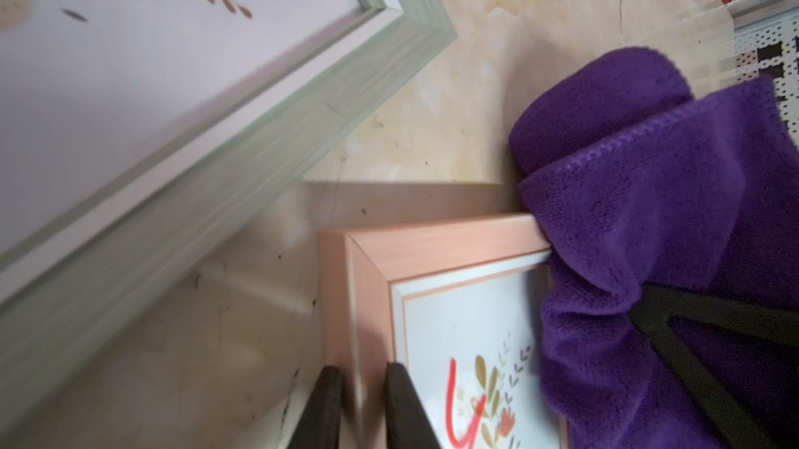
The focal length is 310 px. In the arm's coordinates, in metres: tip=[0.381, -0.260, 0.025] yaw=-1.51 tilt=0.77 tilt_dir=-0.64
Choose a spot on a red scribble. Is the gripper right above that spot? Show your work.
Red scribble: pixel (468, 441)
Spot straight below the gripper: (358, 381)
Offset right in the image ≈ 0.052 m
Offset up in the image ≈ -0.034 m
Image right, in the arm's axes = (cos(yaw), sin(yaw)) = (cos(-1.51), sin(-1.51)) = (0.061, -0.998)
Image up, in the arm's axes = (-sin(yaw), cos(yaw)) = (0.998, 0.061)
Move = offset right × image right + offset up × image up = 0.052 × (0.061, -0.998) + (-0.034) × (0.998, 0.061) = (-0.031, -0.054) m
New position = tip + move = (0.381, -0.260) + (-0.031, -0.054) = (0.350, -0.314) m
Length of the move = √((-0.031)² + (-0.054)²) = 0.062 m
Lined up (within 0.02 m)? 0.062 ≥ 0.02, so no
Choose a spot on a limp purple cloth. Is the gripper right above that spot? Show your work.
Limp purple cloth: pixel (660, 187)
Spot straight below the gripper: (358, 381)
Offset right in the image ≈ 0.115 m
Offset up in the image ≈ 0.059 m
Image right, in the arm's axes = (cos(yaw), sin(yaw)) = (cos(-1.51), sin(-1.51)) = (0.061, -0.998)
Image up, in the arm's axes = (-sin(yaw), cos(yaw)) = (0.998, 0.061)
Move = offset right × image right + offset up × image up = 0.115 × (0.061, -0.998) + 0.059 × (0.998, 0.061) = (0.066, -0.111) m
New position = tip + move = (0.381, -0.260) + (0.066, -0.111) = (0.447, -0.371) m
Length of the move = √(0.066² + (-0.111)²) = 0.129 m
Lined up (within 0.02 m)? 0.129 ≥ 0.02, so no
